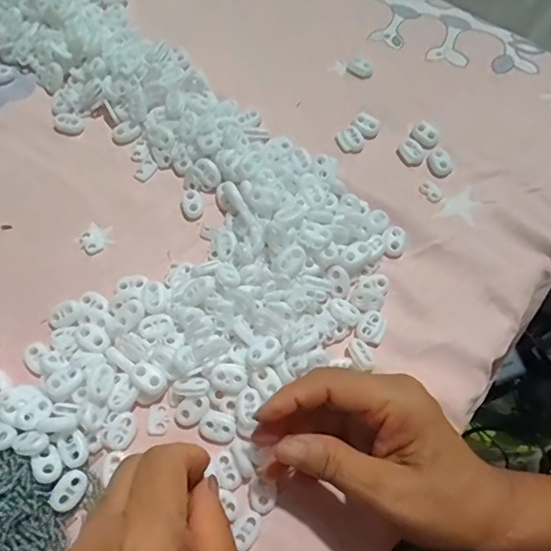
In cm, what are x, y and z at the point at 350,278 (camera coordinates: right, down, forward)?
(5.1, 0.2, 34.4)

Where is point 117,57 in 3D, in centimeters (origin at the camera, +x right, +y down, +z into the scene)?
(-11.9, -16.5, 39.2)

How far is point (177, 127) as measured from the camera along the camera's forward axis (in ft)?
1.254

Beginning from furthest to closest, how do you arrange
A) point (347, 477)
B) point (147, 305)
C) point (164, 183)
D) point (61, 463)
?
point (164, 183) > point (147, 305) > point (61, 463) > point (347, 477)

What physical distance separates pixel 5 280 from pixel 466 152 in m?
0.346

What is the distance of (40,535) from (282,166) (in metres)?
0.273

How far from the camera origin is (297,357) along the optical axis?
1.024 feet

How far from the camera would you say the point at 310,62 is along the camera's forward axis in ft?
1.421

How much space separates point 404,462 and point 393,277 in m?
0.140

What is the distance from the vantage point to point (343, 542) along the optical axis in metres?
0.287

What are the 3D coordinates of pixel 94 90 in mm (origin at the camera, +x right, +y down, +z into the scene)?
(-137, -141, 393)

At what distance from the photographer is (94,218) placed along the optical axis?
0.367 m

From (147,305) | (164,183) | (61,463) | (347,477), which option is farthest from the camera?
(164,183)

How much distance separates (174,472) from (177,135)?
249 mm

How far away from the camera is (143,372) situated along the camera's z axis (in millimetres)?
304

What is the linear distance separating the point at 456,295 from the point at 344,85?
195mm

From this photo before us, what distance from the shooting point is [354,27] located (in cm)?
44.1

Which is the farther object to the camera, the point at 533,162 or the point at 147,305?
the point at 533,162

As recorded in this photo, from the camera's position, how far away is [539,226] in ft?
1.191

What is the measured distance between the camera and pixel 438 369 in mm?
326

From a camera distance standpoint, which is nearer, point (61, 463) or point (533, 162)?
point (61, 463)

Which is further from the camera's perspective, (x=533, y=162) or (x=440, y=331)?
(x=533, y=162)

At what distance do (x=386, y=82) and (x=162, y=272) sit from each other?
9.23 inches
